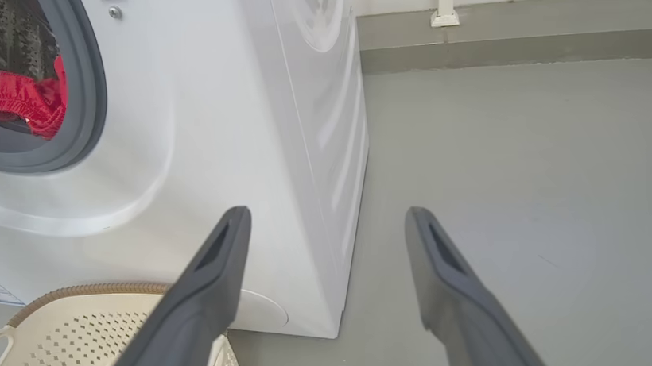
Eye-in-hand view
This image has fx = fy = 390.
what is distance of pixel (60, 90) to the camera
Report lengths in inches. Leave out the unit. 16.2
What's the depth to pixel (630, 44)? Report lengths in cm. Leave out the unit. 83.4
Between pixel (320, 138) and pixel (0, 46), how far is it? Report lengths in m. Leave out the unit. 0.423
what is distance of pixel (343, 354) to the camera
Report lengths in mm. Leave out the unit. 481
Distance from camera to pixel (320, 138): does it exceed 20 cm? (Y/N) Y.
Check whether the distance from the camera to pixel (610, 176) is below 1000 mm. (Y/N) Y.
